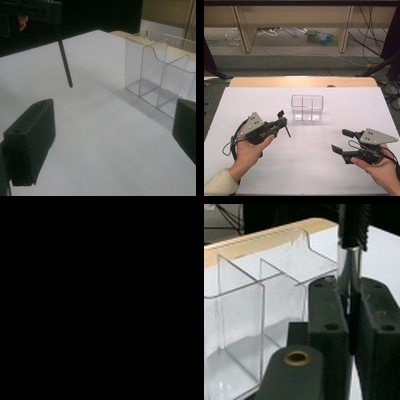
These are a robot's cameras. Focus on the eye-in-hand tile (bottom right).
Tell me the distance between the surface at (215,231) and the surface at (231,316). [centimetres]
They're about 209.1 centimetres apart.
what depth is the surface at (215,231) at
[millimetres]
It's roughly 2195 millimetres from the lens.
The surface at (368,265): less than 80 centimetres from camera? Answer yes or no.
Yes
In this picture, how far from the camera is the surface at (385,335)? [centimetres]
Somewhere near 7.5 centimetres.
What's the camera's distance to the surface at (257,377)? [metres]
That's 0.273 metres.
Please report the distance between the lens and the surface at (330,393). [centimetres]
8.5 centimetres or so.
